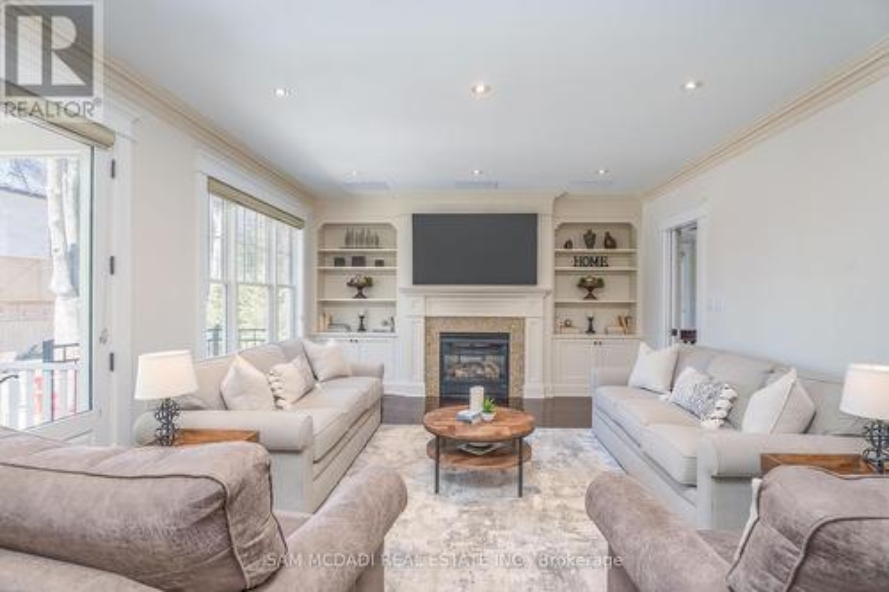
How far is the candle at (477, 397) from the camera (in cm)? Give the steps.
Endpoints: (477, 385), (476, 413)
Physical span ≈ 21.9 cm
Apparent span = √((477 - 476)² + (413 - 385)²) = 28 px
Focal length ≈ 440 px
Distance from the camera = focal length · physical span / apparent span = 440 · 21.9 / 28 = 344.1 cm
